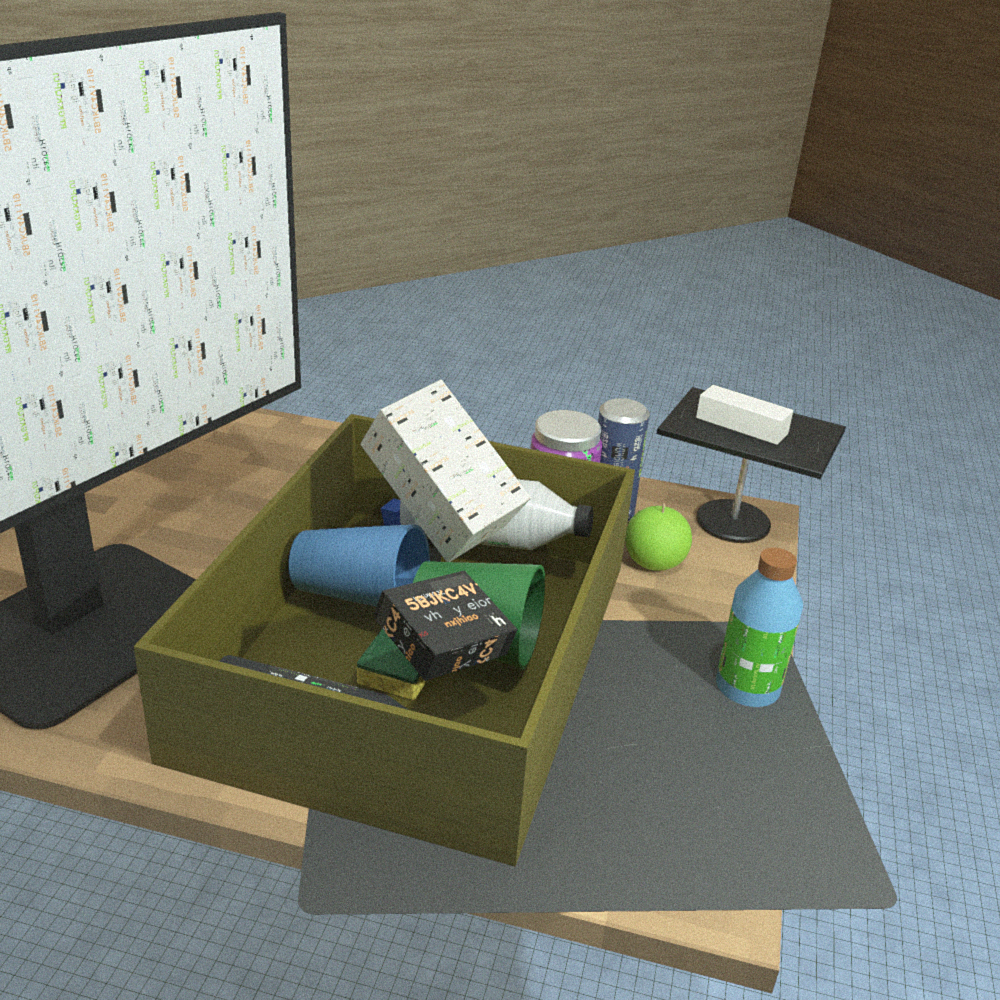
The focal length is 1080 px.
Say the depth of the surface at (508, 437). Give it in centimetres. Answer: 274.5 centimeters
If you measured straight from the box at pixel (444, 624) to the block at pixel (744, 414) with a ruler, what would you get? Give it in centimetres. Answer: 44.9 centimeters
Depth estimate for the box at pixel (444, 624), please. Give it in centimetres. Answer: 83.5 centimeters
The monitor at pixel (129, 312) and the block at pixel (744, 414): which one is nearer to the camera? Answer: the monitor
